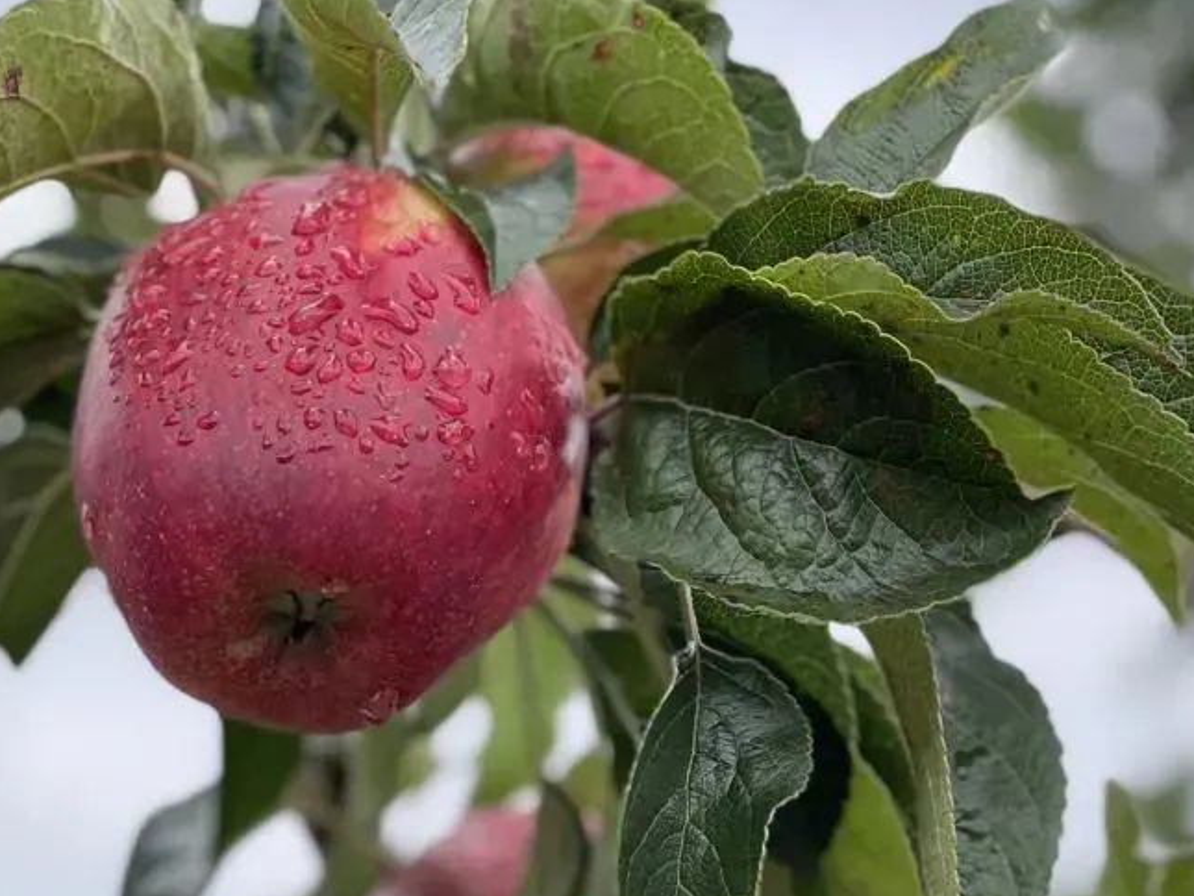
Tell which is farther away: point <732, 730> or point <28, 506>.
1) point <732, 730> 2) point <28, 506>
2)
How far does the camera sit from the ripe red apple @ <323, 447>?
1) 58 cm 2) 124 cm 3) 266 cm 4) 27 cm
1)
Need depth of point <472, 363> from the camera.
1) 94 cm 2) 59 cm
2)
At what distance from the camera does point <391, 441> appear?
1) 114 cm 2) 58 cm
2)
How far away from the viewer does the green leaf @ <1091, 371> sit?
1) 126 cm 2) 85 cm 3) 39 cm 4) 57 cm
4)
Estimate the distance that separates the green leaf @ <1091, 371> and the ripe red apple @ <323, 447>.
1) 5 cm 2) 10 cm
2)
